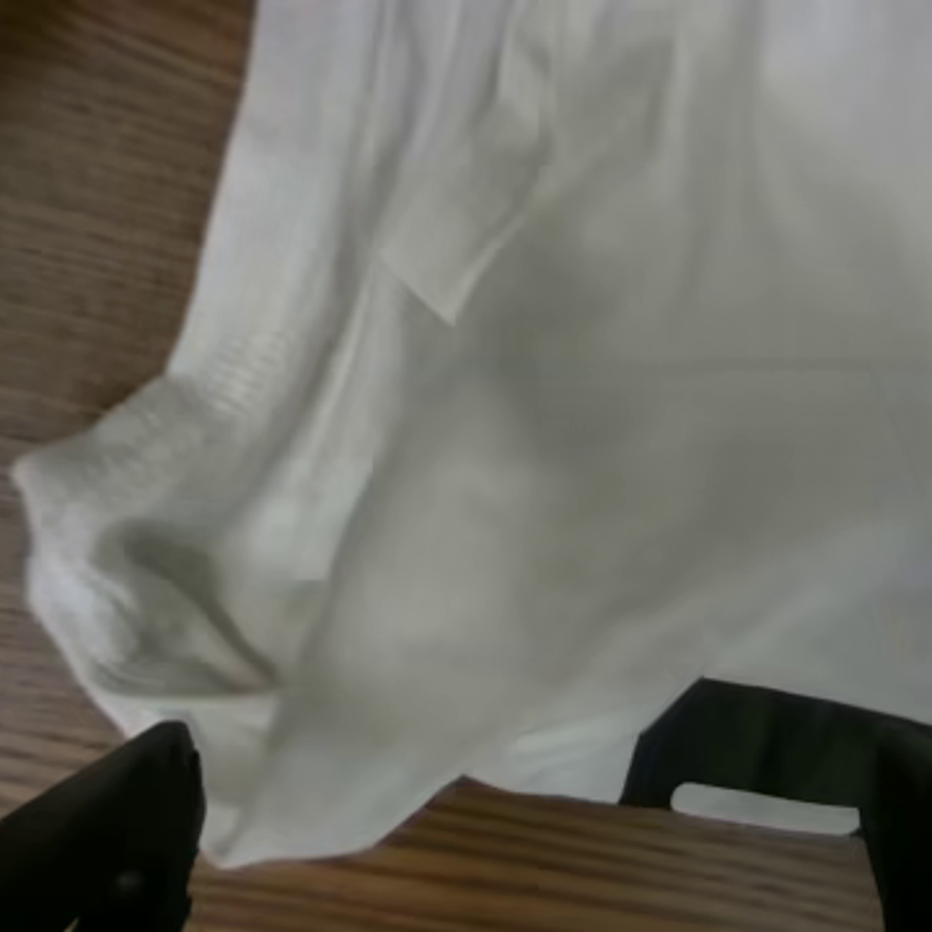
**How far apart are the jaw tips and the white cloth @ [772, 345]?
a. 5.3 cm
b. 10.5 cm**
b. 10.5 cm

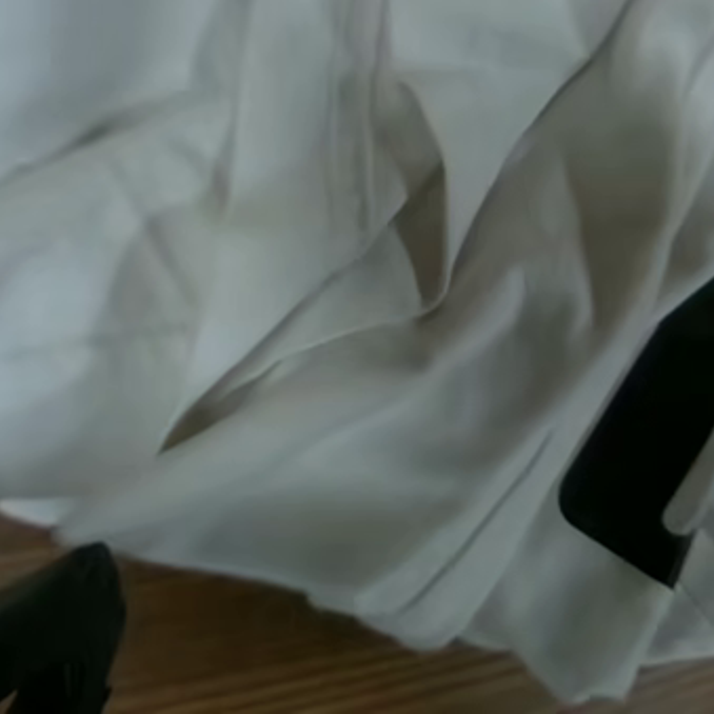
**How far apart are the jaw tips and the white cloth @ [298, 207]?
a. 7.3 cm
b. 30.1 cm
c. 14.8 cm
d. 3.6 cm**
a. 7.3 cm

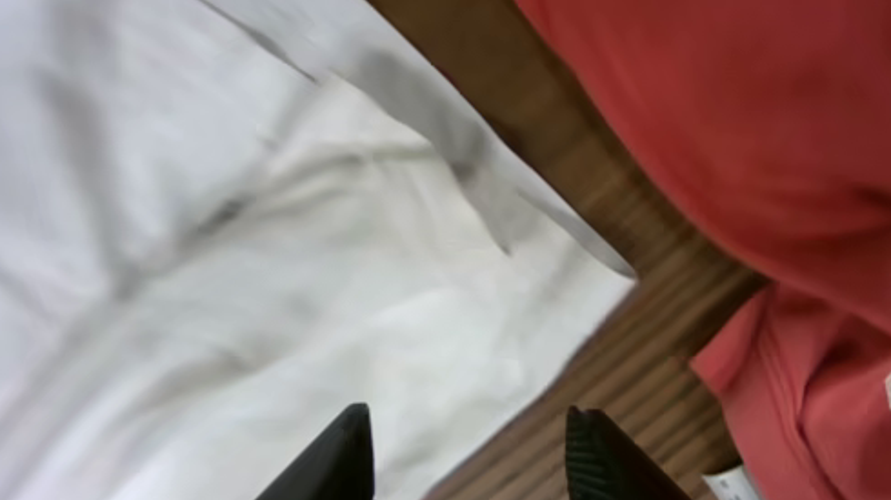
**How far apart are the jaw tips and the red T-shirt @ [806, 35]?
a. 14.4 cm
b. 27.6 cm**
a. 14.4 cm

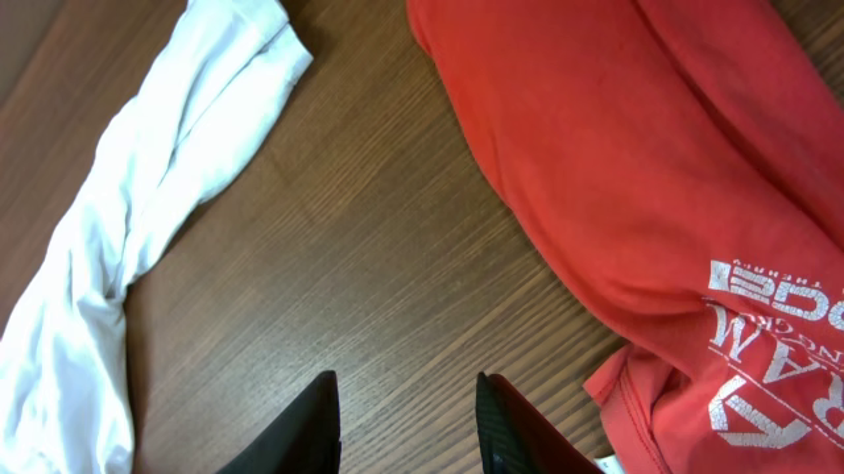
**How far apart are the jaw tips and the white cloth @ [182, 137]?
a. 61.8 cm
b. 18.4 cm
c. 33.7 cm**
c. 33.7 cm

